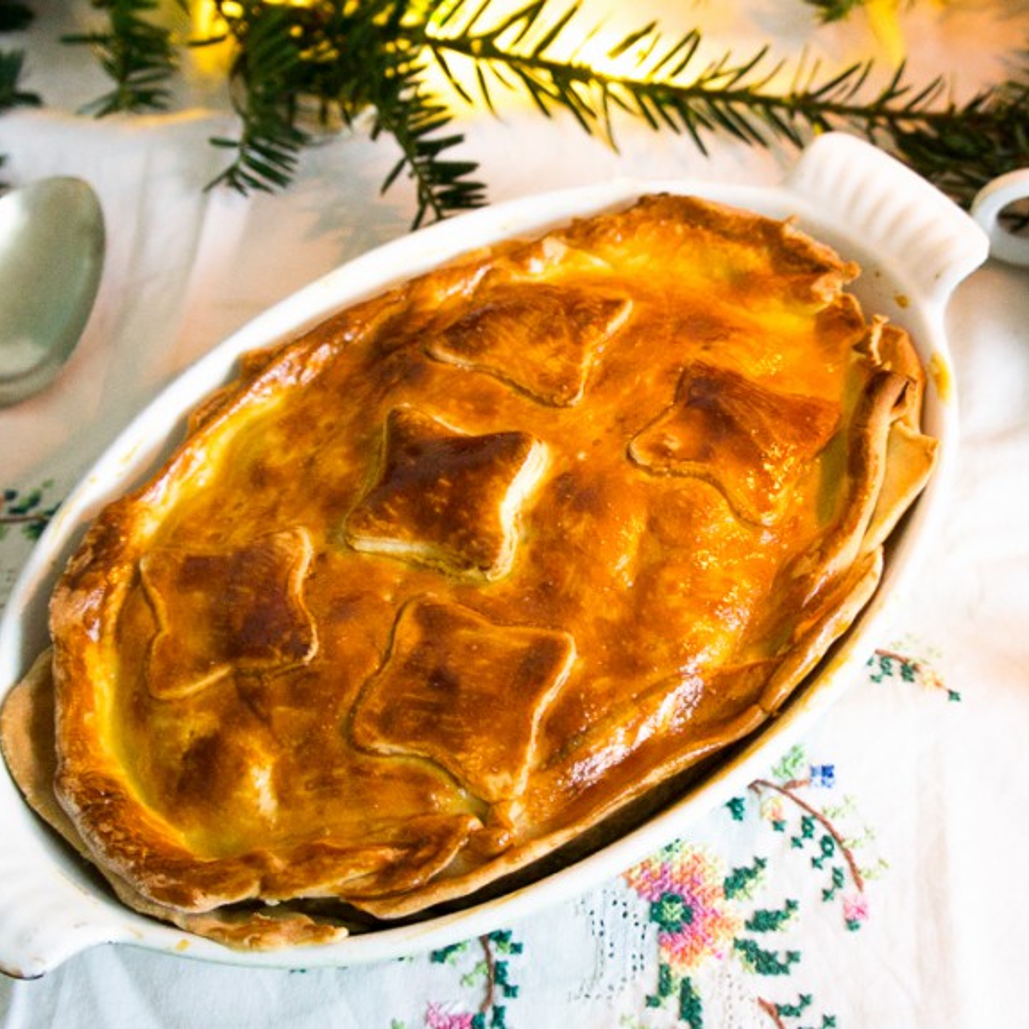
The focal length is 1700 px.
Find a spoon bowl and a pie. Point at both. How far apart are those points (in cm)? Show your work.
Spoon bowl: pixel (15, 296), depth ≈ 50.4 cm
Pie: pixel (469, 575), depth ≈ 40.3 cm
Gap in the image plane ≈ 16.5 cm
Depth gap = 50.4 − 40.3 = 10.1 cm
Distance = √(gap in the image plane² + depth gap²) = √(16.5² + 10.1²) = 19.3 cm
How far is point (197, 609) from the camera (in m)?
0.404
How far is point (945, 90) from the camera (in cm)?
56.8
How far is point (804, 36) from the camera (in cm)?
58.5
